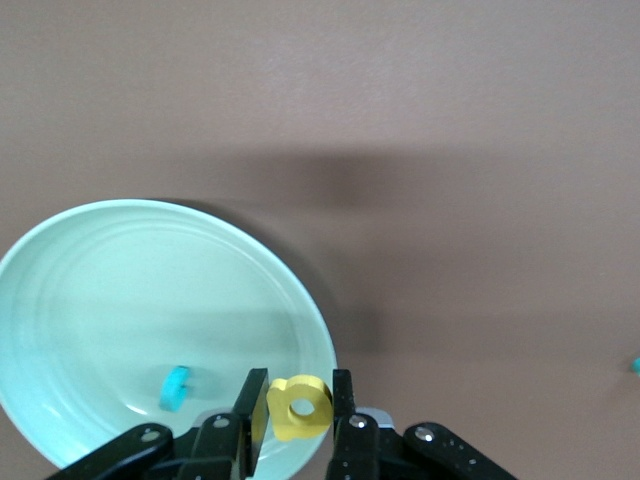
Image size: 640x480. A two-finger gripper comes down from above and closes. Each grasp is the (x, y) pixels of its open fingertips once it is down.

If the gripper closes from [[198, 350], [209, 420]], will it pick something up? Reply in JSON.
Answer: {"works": false, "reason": "misses"}

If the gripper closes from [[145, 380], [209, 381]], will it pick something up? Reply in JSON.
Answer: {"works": true}

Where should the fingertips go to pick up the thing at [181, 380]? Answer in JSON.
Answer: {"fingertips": [[152, 381], [204, 388]]}

